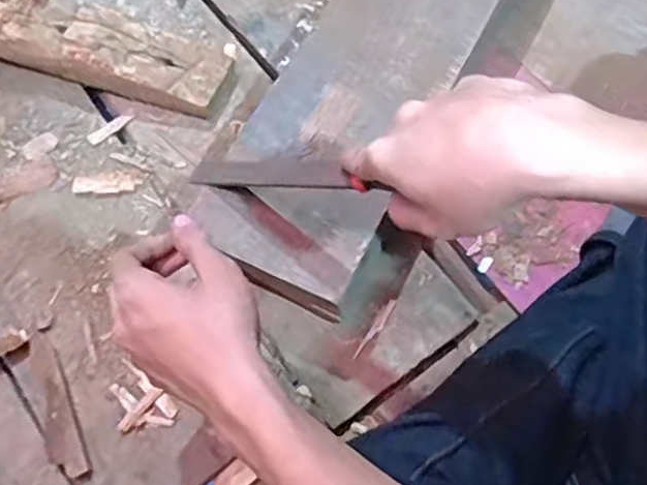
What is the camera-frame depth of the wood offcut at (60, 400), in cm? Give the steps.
Opposite edges: (34, 335), (76, 481)
Real span across the line of sight: about 12.5 cm
Span in the image = sqrt((76 - 34)^2 + (481 - 335)^2) = 152 px
Focal length: about 660 px
Distance from the camera = focal length * real span / span in the image = 660 * 12.5 / 152 = 54.3 cm
